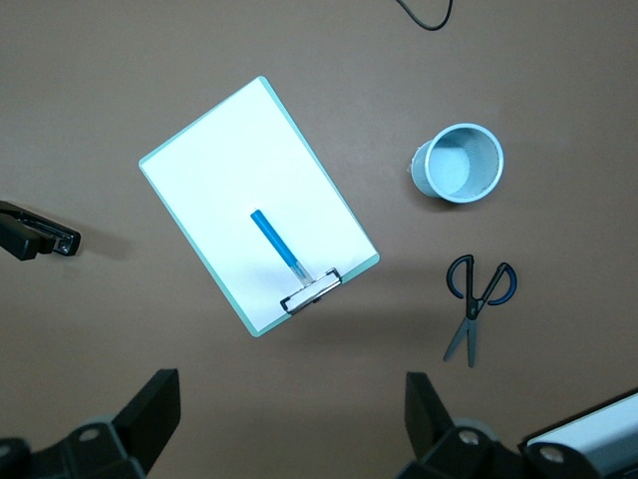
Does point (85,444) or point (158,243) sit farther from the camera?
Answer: point (158,243)
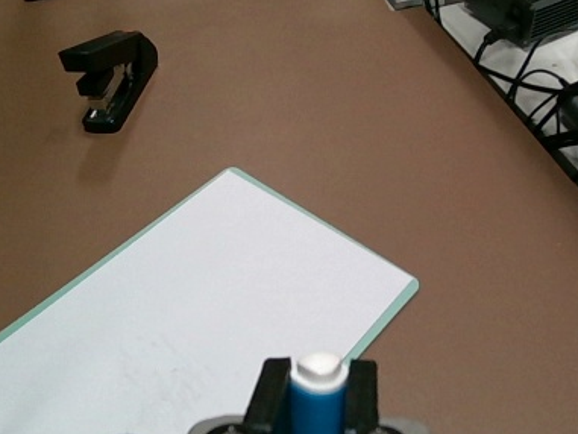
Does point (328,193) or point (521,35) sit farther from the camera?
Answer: point (521,35)
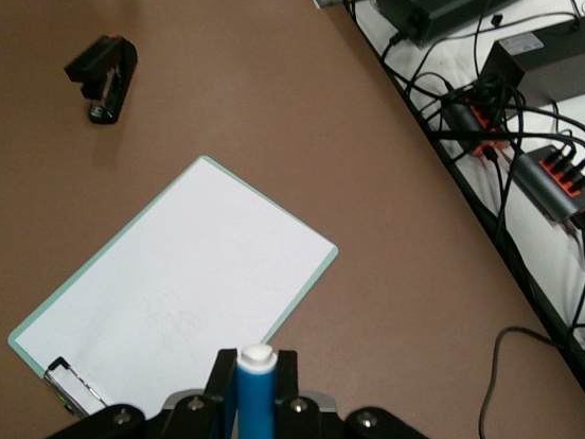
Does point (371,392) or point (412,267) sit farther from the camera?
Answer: point (412,267)
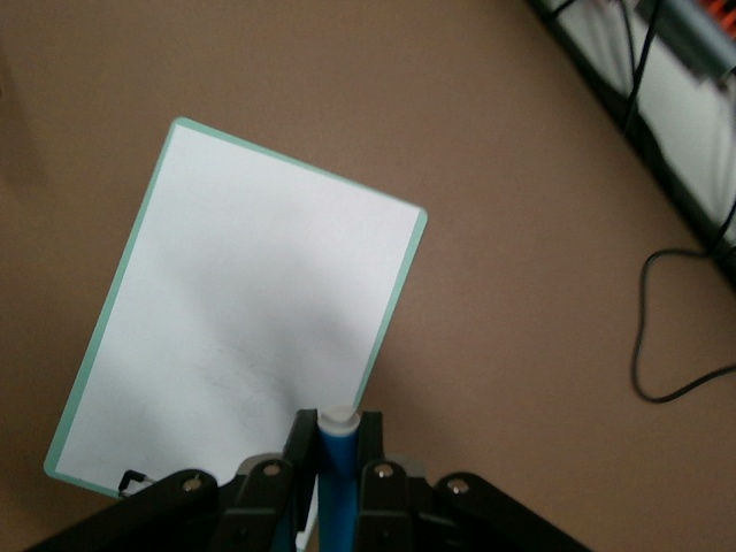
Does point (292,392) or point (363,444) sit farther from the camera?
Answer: point (292,392)
